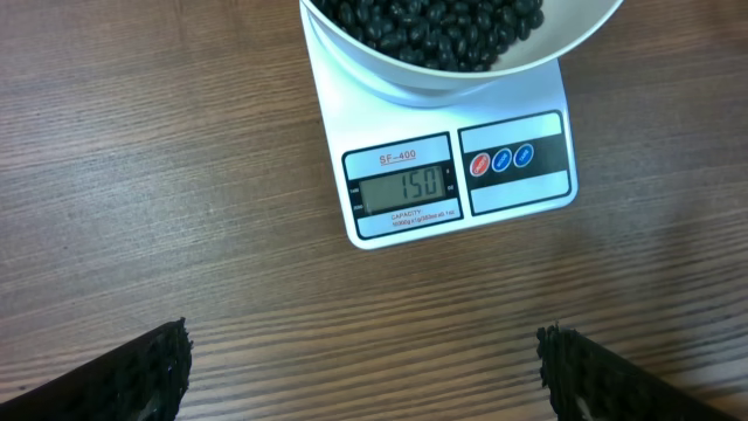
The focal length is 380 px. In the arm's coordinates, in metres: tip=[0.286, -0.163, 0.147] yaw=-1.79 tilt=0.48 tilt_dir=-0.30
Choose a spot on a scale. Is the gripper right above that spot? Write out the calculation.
Scale: at (514, 188)
Spot straight below the gripper: (363, 268)
Offset right in the picture ≈ 0.095 m
Offset up in the picture ≈ 0.052 m
Picture right, in the arm's axes = (cos(yaw), sin(yaw)) = (cos(-1.79), sin(-1.79)) = (-0.217, -0.976)
Picture up, in the arm's axes = (-sin(yaw), cos(yaw)) = (0.976, -0.217)
Move = offset right × picture right + offset up × picture up = 0.095 × (-0.217, -0.976) + 0.052 × (0.976, -0.217) = (0.030, -0.104) m
New position = tip + move = (0.286, -0.163) + (0.030, -0.104) = (0.316, -0.267) m
Distance to move = √(0.030² + (-0.104)²) = 0.108 m
Lined up (within 0.02 m)? 0.108 ≥ 0.02, so no
